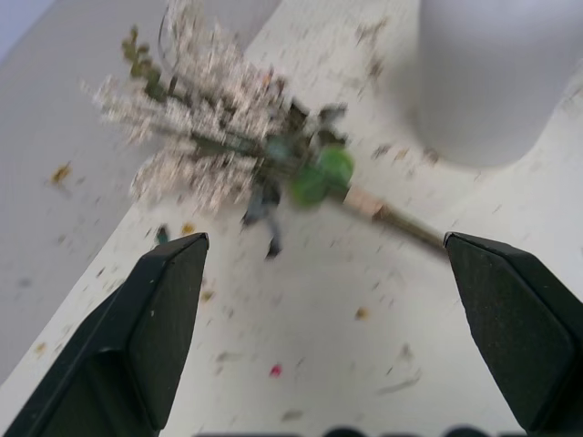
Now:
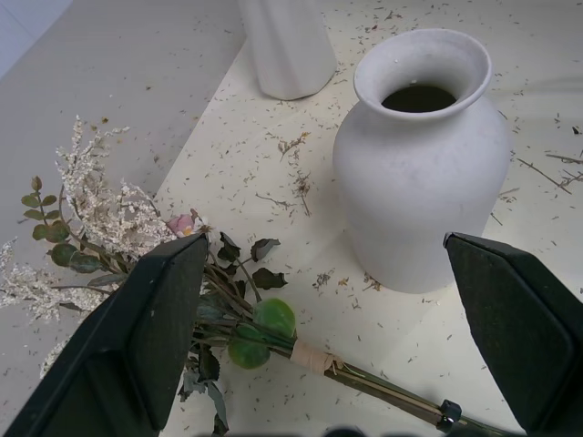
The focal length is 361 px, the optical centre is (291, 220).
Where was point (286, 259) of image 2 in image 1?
[350, 129]
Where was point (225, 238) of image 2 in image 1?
[295, 104]
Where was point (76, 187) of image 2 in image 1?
[177, 15]
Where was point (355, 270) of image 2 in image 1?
[415, 147]
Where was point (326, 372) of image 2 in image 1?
[375, 216]
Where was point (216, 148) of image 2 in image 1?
[295, 29]
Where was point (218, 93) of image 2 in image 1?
out of view
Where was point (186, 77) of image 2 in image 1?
out of view
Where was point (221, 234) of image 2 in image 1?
[293, 99]
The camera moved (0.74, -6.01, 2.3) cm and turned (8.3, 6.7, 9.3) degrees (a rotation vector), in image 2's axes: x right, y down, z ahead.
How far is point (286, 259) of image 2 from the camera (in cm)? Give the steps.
In image 1: (350, 129)
Lens distortion: small
Without the rotation = (350, 129) rotated by (-8.3, -6.7, -9.3) degrees = (296, 179)
Parallax in y = 179 - 259 = -80 px
Pixels from centre = 179 - 220 = -41 px
Depth = (focal length × move down - pixels from centre × move ahead) / parallax = (361 × (-6.01) - (-41) × 2.3) / (-80) = (-2169.61 - (-94.3)) / (-80) = -2075.31 / (-80) = 25.9 cm
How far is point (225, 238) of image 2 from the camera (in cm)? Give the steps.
In image 1: (295, 104)
Lens distortion: small
Without the rotation = (295, 104) rotated by (-8.3, -6.7, -9.3) degrees = (239, 163)
Parallax in y = 163 - 238 = -75 px
Pixels from centre = 163 - 220 = -57 px
Depth = (focal length × move down - pixels from centre × move ahead) / parallax = (361 × (-6.01) - (-57) × 2.3) / (-75) = (-2169.61 - (-131.1)) / (-75) = -2038.51 / (-75) = 27.2 cm
